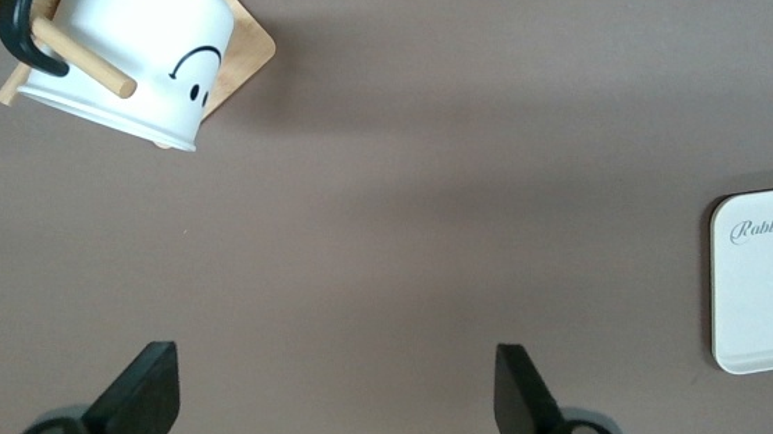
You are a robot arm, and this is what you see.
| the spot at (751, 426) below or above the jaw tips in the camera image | below |
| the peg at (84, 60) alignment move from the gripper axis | 0.11 m to the left, 0.10 m up |
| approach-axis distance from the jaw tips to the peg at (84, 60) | 0.07 m |
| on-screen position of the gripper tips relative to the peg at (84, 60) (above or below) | below |
